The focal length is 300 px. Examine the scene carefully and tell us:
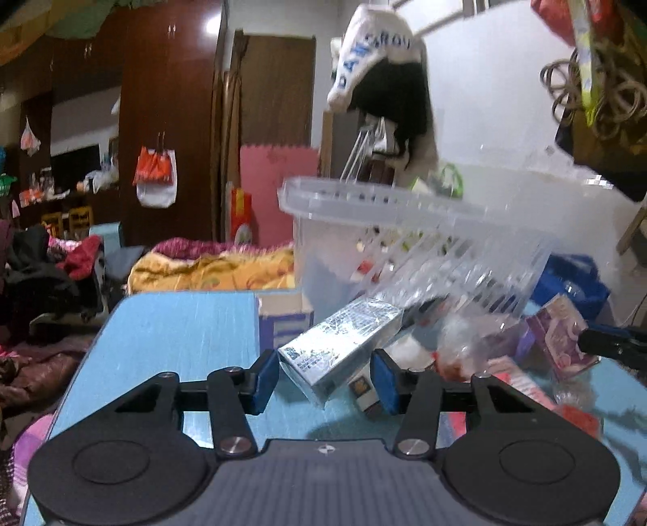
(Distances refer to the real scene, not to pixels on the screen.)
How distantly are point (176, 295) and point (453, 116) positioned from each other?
48.65 inches

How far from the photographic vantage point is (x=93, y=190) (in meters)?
1.798

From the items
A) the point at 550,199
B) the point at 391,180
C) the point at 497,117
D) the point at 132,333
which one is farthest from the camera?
the point at 391,180

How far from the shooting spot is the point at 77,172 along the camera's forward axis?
1841 mm

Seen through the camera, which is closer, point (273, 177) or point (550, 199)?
point (550, 199)

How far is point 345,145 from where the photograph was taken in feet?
7.805

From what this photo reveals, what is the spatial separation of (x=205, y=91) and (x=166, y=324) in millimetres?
2242

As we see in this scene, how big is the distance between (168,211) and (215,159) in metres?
0.547

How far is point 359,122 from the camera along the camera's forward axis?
1.887 metres

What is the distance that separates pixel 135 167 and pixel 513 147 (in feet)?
7.790

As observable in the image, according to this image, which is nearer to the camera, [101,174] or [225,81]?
[101,174]

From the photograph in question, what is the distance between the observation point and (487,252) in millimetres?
227

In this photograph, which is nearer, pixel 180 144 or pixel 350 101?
pixel 350 101

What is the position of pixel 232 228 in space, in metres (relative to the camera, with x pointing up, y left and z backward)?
(0.496, 0.762, -2.391)

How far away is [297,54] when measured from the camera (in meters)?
2.210

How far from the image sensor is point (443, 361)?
0.616 ft

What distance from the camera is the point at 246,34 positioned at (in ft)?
6.590

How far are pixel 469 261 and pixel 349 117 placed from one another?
2.488 meters

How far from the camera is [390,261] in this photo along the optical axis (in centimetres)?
22.1

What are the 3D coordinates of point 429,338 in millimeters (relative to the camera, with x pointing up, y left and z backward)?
(-46, -94, -258)

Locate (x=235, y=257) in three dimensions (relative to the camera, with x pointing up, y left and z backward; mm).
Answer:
(117, 342, -1117)

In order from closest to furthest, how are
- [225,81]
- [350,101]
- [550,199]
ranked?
[550,199] → [350,101] → [225,81]
